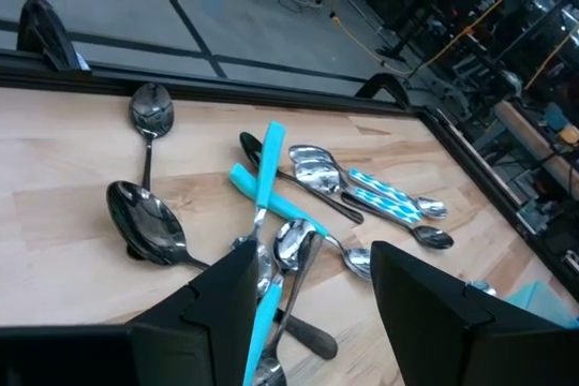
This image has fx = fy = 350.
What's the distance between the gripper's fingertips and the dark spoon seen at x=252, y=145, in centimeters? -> Approx. 24.6 cm
